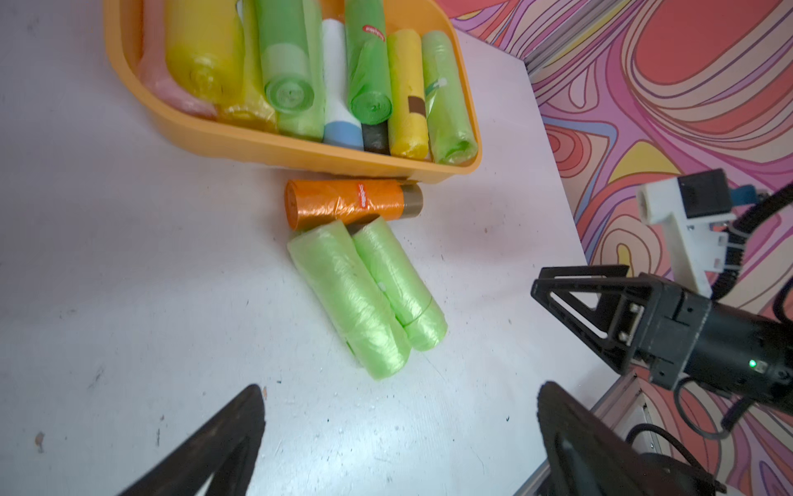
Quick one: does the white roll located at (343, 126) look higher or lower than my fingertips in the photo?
Higher.
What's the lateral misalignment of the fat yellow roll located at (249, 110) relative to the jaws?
Left 120 millimeters.
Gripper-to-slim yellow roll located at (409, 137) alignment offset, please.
Right 12 millimeters, up 51 millimeters.
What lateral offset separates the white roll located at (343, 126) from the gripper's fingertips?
Left 56 millimeters.
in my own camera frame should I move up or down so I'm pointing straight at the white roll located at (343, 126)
Up.
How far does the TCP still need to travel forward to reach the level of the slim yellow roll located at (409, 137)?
~237 millimeters.
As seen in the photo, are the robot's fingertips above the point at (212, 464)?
Yes.
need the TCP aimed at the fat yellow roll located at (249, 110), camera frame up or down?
Up.
